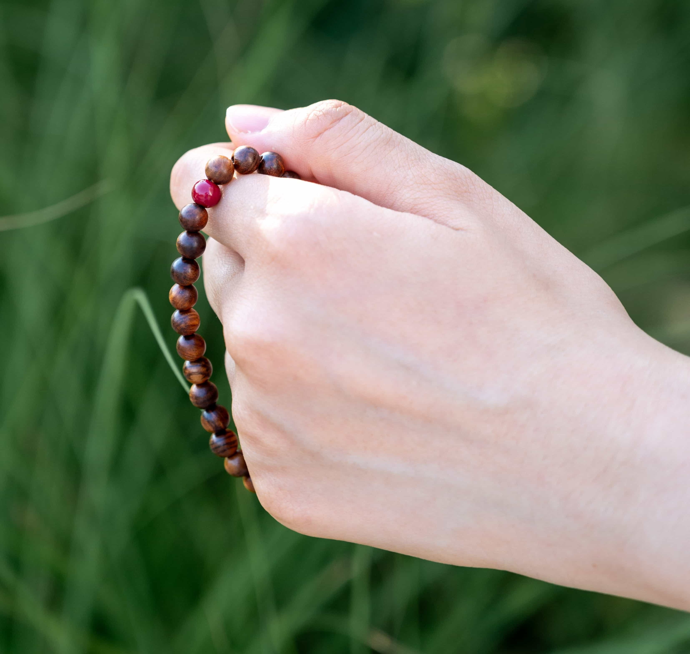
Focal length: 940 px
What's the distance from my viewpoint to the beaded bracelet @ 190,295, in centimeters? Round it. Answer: Around 25 cm.
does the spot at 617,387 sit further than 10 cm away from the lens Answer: Yep.
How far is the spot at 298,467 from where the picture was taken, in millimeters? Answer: The depth is 233 mm.
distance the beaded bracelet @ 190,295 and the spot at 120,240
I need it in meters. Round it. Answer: Just about 0.08 m.
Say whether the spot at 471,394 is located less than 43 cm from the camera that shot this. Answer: Yep.
